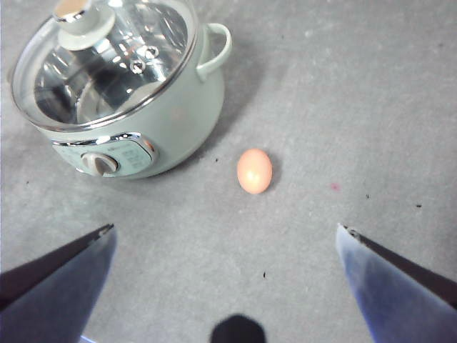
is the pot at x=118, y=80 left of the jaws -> Yes
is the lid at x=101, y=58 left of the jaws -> Yes
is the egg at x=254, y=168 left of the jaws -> No
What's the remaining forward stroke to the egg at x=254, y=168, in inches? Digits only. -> 9.3
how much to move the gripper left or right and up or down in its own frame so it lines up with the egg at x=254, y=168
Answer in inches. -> right by 1.0, down by 2.4
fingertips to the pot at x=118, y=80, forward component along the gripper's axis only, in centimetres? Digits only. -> 37.0
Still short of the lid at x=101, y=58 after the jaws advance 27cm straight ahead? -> Yes
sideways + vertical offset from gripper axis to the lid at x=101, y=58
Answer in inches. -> left by 7.2, up by 2.1
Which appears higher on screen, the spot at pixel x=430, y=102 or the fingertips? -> The spot at pixel x=430, y=102
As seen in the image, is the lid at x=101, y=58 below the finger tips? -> No
